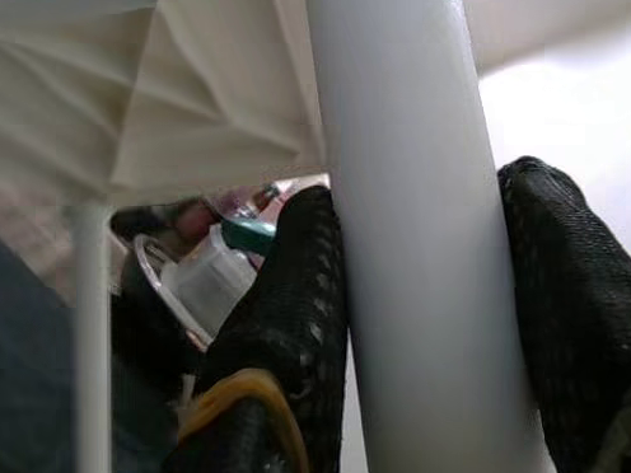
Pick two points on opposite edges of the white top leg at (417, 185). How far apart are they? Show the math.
True size ≈ 2.7 cm
Edges: (334, 196), (496, 175)
Size in pixels = √((496 − 334)² + (196 − 175)²) = 163 px
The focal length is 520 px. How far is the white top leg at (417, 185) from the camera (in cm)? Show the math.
Depth = focal length × true size ÷ size in pixels = 520 × 2.7 ÷ 163 = 8.6 cm
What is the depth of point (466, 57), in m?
0.090
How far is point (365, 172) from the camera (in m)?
0.083
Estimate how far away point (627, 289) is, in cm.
6.0
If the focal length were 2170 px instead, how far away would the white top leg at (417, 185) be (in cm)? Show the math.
Depth = focal length × true size ÷ size in pixels = 2170 × 2.7 ÷ 163 = 35.9 cm
